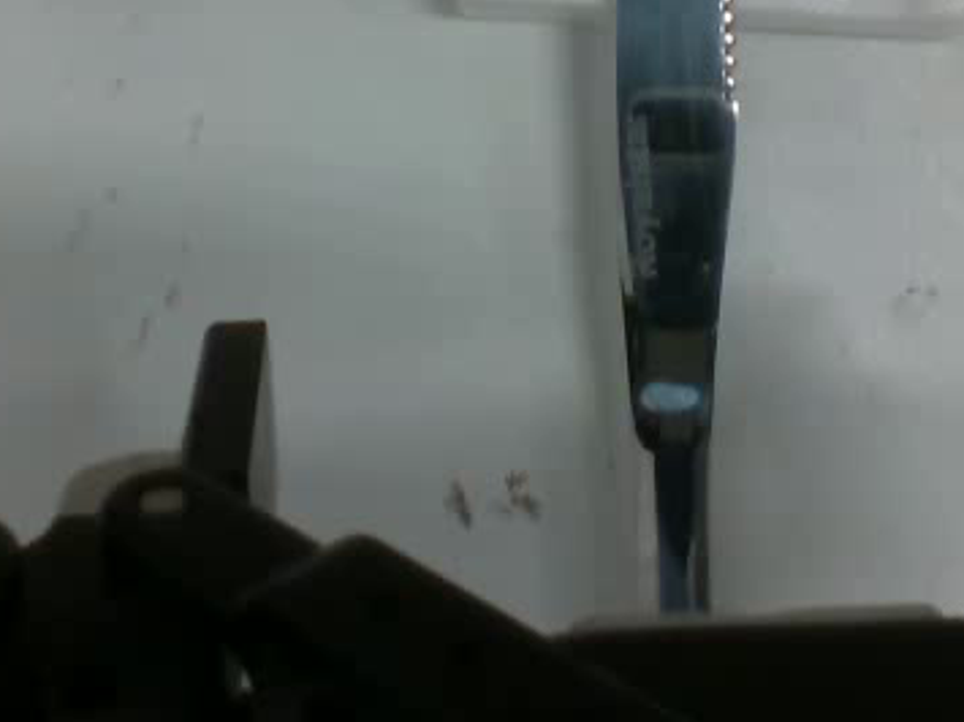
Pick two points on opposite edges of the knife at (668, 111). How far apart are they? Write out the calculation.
Actual span ≈ 1.7 cm
Edge pixels: (617, 113), (736, 110)
Span in the image = √((736 − 617)² + (113 − 110)²) = 119 px
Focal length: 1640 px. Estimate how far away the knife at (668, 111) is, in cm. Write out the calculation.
Depth = focal length × actual span ÷ span in the image = 1640 × 1.7 ÷ 119 = 23.4 cm
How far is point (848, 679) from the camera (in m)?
0.108
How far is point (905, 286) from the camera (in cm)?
24.3
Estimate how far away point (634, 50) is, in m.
0.237
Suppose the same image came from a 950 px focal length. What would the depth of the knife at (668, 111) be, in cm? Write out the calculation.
Depth = focal length × actual span ÷ span in the image = 950 × 1.7 ÷ 119 = 13.6 cm
